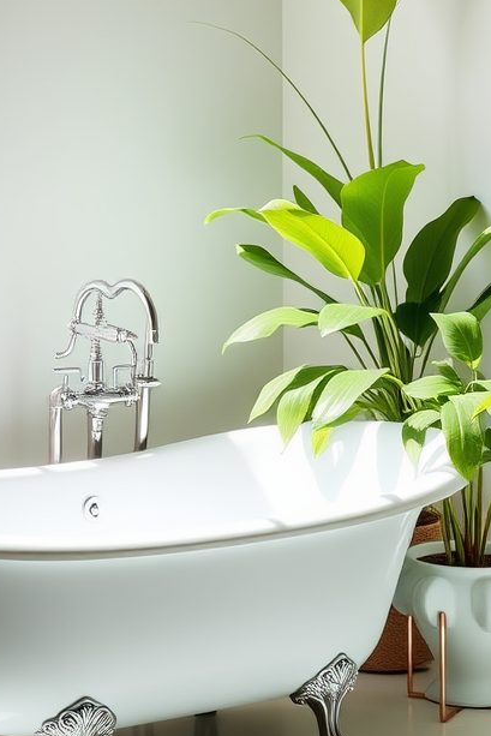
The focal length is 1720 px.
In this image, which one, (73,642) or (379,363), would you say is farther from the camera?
(379,363)

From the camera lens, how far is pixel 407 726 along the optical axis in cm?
354

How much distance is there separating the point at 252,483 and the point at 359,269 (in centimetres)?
51

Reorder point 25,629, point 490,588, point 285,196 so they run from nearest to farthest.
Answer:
1. point 25,629
2. point 490,588
3. point 285,196

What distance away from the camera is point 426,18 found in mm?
3863

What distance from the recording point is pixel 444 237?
3.64 metres

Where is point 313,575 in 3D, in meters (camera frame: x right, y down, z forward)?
(0.12, 0.37, 3.10)

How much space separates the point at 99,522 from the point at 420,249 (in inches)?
34.8

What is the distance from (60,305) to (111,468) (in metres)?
0.48

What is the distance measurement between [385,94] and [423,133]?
5.7 inches

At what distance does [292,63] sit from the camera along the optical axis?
4.22 m

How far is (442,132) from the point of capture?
12.7 feet

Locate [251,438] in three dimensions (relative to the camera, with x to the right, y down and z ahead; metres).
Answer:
(0.01, 0.15, 3.67)

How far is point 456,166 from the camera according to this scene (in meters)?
3.84

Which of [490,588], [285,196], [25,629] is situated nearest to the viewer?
[25,629]

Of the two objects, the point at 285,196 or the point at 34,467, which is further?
the point at 285,196

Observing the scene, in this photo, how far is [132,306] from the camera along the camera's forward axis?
3.97 m

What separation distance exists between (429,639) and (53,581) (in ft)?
3.57

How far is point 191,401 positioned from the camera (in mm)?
4110

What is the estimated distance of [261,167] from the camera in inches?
166

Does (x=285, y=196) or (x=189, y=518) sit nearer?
(x=189, y=518)

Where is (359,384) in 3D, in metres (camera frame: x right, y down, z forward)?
(0.22, 0.03, 3.30)

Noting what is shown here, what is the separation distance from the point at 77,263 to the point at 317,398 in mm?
775
